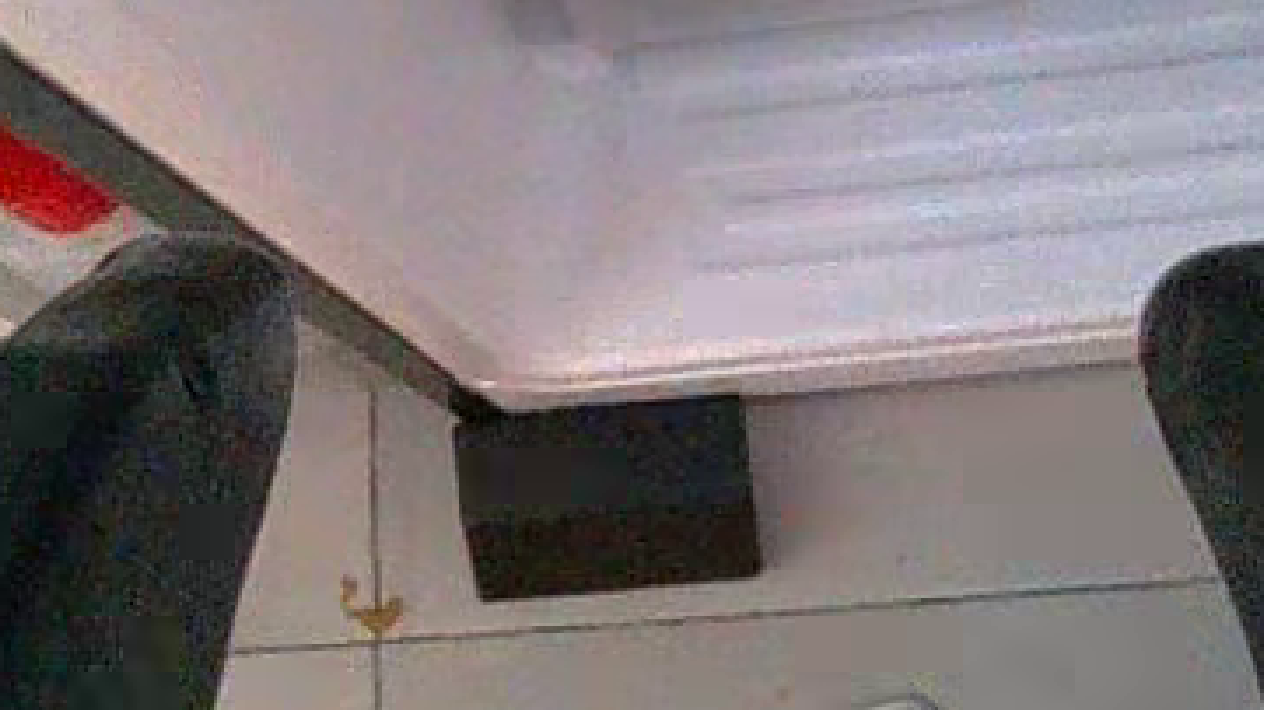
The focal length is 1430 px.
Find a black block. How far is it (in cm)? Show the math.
Position in the image: (614, 494)
Edges: (464, 512), (750, 485)
Size in the image = √((750 − 464)² + (512 − 485)²) = 287 px
Actual size ≈ 10.6 cm
Depth = focal length × actual size / size in the image = 1430 × 10.6 / 287 = 52.8 cm
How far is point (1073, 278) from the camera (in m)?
0.467
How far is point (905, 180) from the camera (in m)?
0.484
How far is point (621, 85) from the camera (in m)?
0.508
